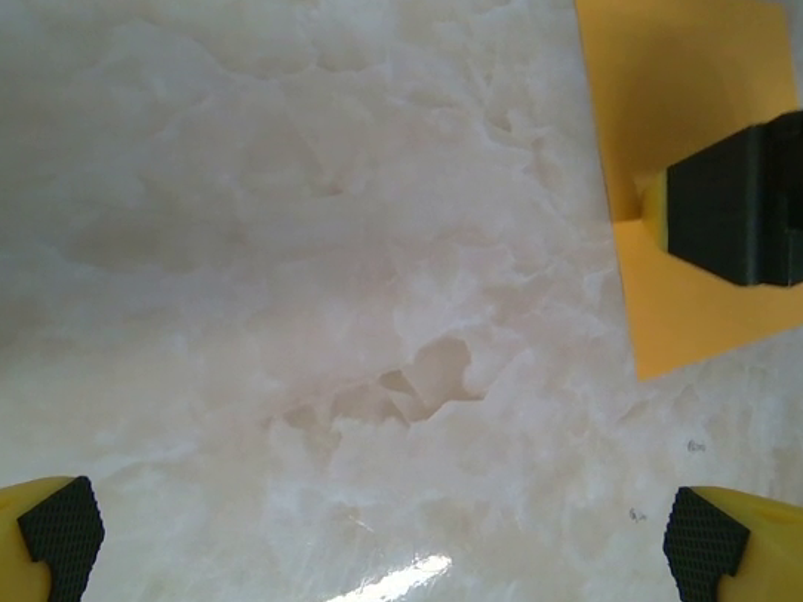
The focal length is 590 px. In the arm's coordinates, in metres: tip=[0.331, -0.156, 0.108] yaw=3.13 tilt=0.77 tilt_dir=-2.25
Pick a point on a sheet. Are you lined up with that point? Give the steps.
Sheet: pixel (677, 103)
Spot straight below the gripper: (218, 446)
Error right in the picture: about 0.230 m
Error up in the picture: about 0.163 m
Picture right, in the arm's axes = (cos(yaw), sin(yaw)) = (cos(3.13), sin(3.13)) = (-1.000, 0.012)
Picture up, in the arm's axes = (-sin(yaw), cos(yaw)) = (-0.012, -1.000)
Move = error right * picture right + error up * picture up = 0.230 * (-1.000, 0.012) + 0.163 * (-0.012, -1.000) = (-0.232, -0.160) m
New position = tip + move = (0.331, -0.156) + (-0.232, -0.160) = (0.099, -0.316) m
Distance to move = sqrt((-0.232)^2 + (-0.160)^2) = 0.282 m
Lined up (within 0.02 m)? 0.282 >= 0.02, so no
